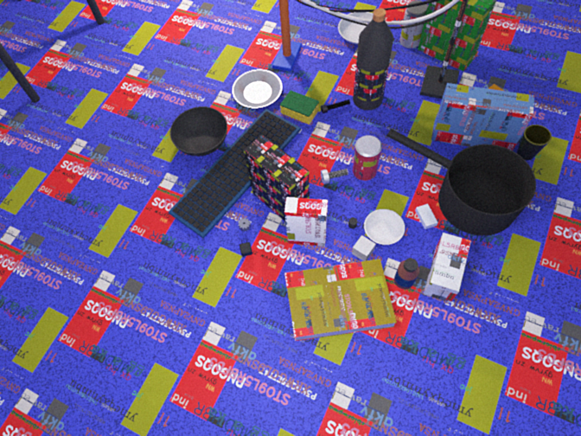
Q: Which lies at the greater depth: the spot at (510, 157) or the spot at (258, 3)?
A: The spot at (258, 3).
Q: Need depth of the spot at (287, 34) from the camera. Report lengths in meters.
A: ~1.50m.
Q: What's the camera depth reading for the spot at (105, 188), in meters?
A: ~1.40m.
